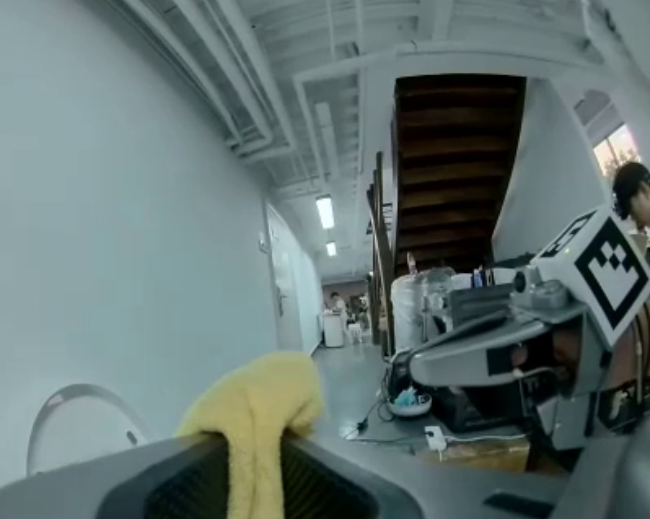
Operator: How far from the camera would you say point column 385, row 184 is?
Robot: about 118.7 inches
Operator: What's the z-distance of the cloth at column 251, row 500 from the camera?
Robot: about 2.9 inches
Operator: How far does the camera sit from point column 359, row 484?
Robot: about 2.3 inches
